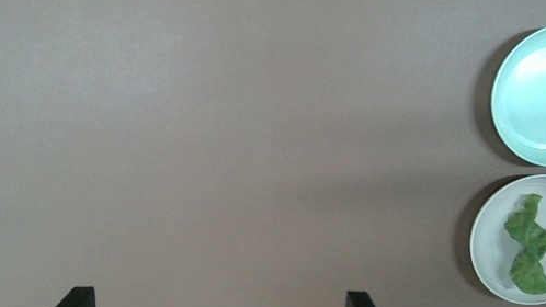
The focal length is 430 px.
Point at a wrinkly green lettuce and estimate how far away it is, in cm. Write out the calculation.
Pixel: (527, 275)
Edge pixels: (528, 195), (539, 292)
Size in pixels = √((539 - 528)² + (292 - 195)²) = 98 px
Actual size ≈ 15.0 cm
Distance = focal length · actual size / size in pixels = 430 · 15.0 / 98 = 65.8 cm
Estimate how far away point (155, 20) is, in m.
0.587
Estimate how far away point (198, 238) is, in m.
0.635
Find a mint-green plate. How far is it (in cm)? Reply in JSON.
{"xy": [543, 98], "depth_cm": 59.7}
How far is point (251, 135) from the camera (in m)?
0.611
